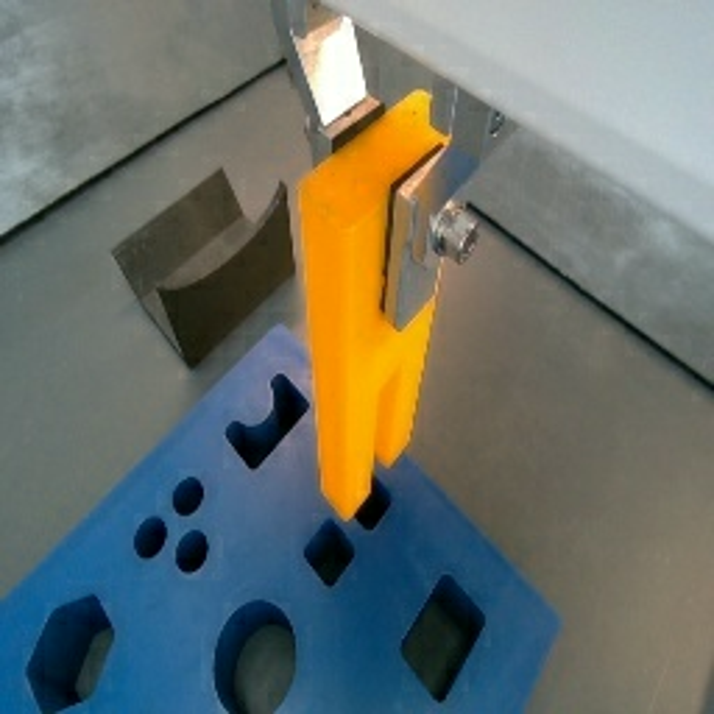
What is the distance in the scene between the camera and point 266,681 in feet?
0.857

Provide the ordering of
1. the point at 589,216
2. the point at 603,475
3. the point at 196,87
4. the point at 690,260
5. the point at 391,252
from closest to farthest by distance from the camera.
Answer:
1. the point at 391,252
2. the point at 603,475
3. the point at 690,260
4. the point at 589,216
5. the point at 196,87

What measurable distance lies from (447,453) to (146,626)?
214mm

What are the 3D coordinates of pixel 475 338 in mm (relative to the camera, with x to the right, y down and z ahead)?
(109, -14, 377)

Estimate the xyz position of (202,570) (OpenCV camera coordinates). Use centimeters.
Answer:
(-8.2, 8.9, 24.4)

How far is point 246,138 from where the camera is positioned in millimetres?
504

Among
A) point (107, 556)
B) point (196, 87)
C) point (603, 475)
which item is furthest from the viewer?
point (196, 87)

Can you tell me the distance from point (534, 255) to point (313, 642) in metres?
0.333

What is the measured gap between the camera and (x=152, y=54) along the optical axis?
0.484 meters

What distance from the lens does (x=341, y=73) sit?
11.9 cm

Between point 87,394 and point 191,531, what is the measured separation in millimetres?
165

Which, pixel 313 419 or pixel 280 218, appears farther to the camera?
pixel 280 218

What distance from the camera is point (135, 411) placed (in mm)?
346

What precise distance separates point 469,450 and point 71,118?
1.529 feet

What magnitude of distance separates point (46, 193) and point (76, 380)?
18.7 cm

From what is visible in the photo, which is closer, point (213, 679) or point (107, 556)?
point (213, 679)

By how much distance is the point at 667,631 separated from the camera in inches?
10.81

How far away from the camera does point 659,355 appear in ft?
1.207

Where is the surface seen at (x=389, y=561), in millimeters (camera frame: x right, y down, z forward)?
(23, 85, 246)

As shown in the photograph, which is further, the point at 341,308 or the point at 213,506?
the point at 213,506

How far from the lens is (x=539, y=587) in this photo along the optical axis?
28.7 cm

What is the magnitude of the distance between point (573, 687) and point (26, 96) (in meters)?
0.594

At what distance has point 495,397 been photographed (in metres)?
0.351
